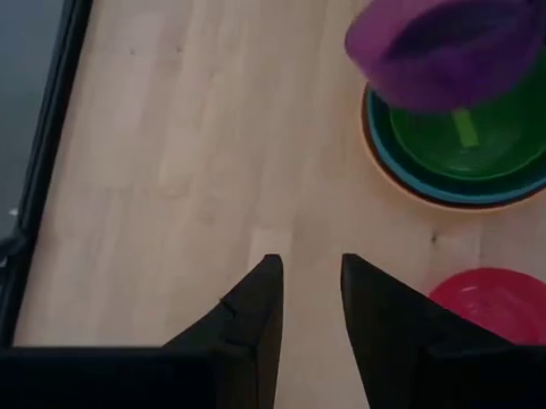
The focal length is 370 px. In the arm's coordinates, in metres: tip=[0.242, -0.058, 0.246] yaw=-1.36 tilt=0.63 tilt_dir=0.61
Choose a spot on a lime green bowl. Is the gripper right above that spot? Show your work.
Lime green bowl: pixel (478, 142)
Spot straight below the gripper: (366, 285)
Error right in the image ≈ 0.096 m
Error up in the image ≈ 0.110 m
Image right, in the arm's axes = (cos(yaw), sin(yaw)) = (cos(-1.36), sin(-1.36)) = (0.209, -0.978)
Image up, in the arm's axes = (-sin(yaw), cos(yaw)) = (0.978, 0.209)
Move = error right × image right + error up × image up = 0.096 × (0.209, -0.978) + 0.110 × (0.978, 0.209) = (0.128, -0.071) m
New position = tip + move = (0.242, -0.058) + (0.128, -0.071) = (0.370, -0.129) m
Distance to move = √(0.128² + (-0.071)²) = 0.146 m
Lined up (within 0.02 m)? 0.146 ≥ 0.02, so no
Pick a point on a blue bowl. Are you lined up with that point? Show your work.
Blue bowl: pixel (509, 188)
Spot straight below the gripper: (366, 285)
Error right in the image ≈ 0.105 m
Error up in the image ≈ 0.064 m
Image right, in the arm's axes = (cos(yaw), sin(yaw)) = (cos(-1.36), sin(-1.36)) = (0.209, -0.978)
Image up, in the arm's axes = (-sin(yaw), cos(yaw)) = (0.978, 0.209)
Move = error right × image right + error up × image up = 0.105 × (0.209, -0.978) + 0.064 × (0.978, 0.209) = (0.085, -0.089) m
New position = tip + move = (0.242, -0.058) + (0.085, -0.089) = (0.327, -0.147) m
Distance to move = √(0.085² + (-0.089)²) = 0.123 m
Lined up (within 0.02 m)? 0.123 ≥ 0.02, so no
